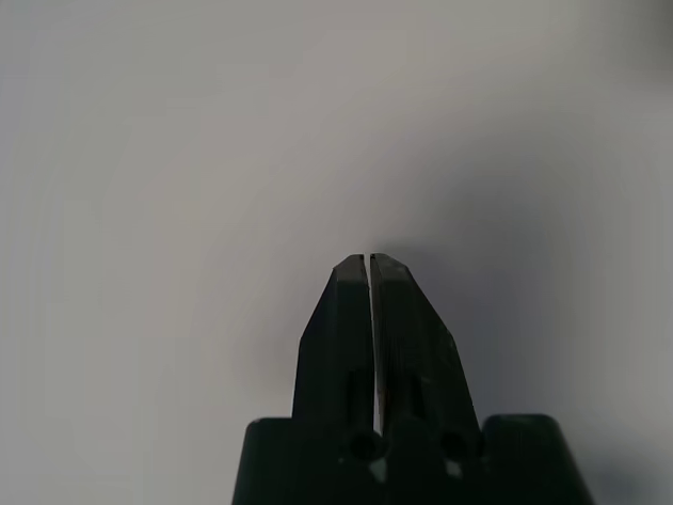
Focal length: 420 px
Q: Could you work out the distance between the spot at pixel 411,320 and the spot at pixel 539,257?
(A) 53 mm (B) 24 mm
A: A
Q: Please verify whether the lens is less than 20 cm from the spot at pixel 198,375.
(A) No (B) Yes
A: B
